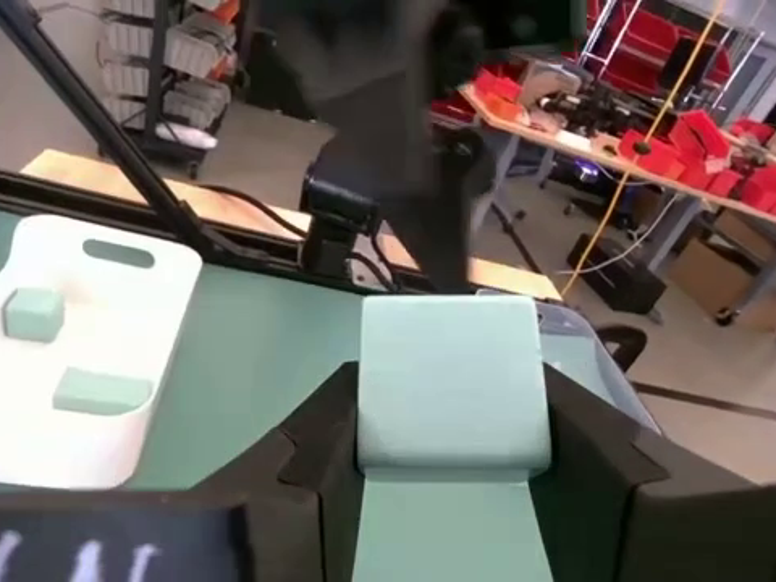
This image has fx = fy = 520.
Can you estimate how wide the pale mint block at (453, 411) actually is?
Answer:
1.2 in
